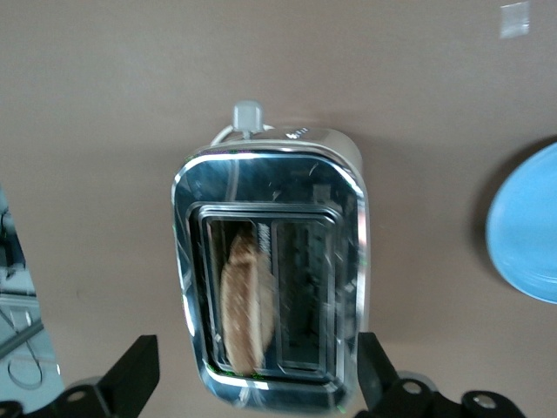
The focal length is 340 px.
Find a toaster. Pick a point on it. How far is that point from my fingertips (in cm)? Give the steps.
Where the fingertips would meet: at (260, 340), depth ≈ 16.4 cm
Toaster: at (344, 178), depth ≈ 22.9 cm
Ahead = object depth - fingertip depth = 22.9 - 16.4 = 6.5 cm
Right of the fingertips ≈ 5.3 cm
Down from the fingertips ≈ -8.5 cm
Straight-line distance = sqrt(ahead^2 + right^2 + down^2) = sqrt(6.5^2 + 5.3^2 + (-8.5)^2) = 11.9 cm
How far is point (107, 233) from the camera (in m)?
0.501
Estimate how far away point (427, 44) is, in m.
0.354
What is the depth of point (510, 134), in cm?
36.4
